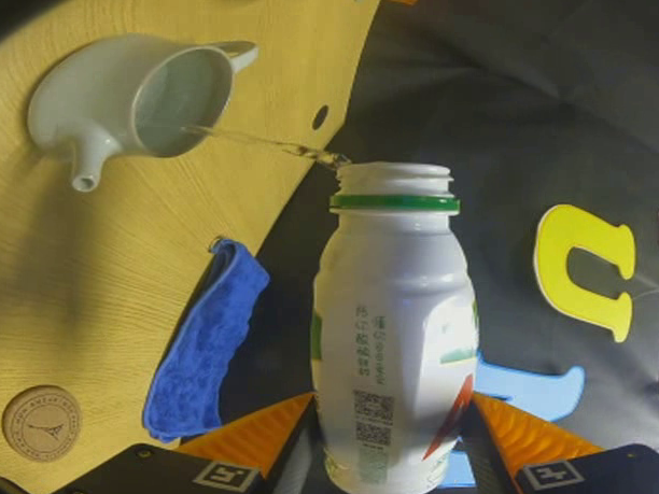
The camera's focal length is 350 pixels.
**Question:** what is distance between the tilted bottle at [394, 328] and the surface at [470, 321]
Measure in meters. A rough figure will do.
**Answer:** They're about 0.03 meters apart.

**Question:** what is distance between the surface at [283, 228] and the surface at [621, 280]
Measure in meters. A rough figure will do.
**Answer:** They're about 0.66 meters apart.

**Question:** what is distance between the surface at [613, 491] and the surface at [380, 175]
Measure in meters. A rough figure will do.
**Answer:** They're about 0.11 meters apart.

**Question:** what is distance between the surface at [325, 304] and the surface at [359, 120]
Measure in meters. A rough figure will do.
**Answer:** They're about 0.76 meters apart.

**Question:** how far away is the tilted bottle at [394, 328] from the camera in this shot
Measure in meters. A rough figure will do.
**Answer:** 0.09 meters.

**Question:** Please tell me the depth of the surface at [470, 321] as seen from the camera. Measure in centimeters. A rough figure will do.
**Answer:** It's roughly 10 centimeters from the lens.

